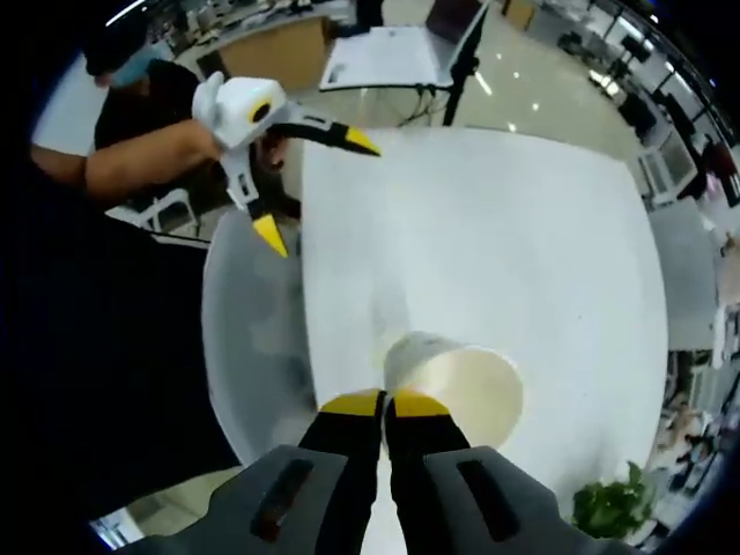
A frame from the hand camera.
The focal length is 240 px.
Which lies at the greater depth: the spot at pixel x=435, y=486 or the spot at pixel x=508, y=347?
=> the spot at pixel x=508, y=347
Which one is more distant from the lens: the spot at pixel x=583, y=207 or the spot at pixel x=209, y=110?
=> the spot at pixel x=583, y=207
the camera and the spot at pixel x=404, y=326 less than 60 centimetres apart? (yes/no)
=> yes
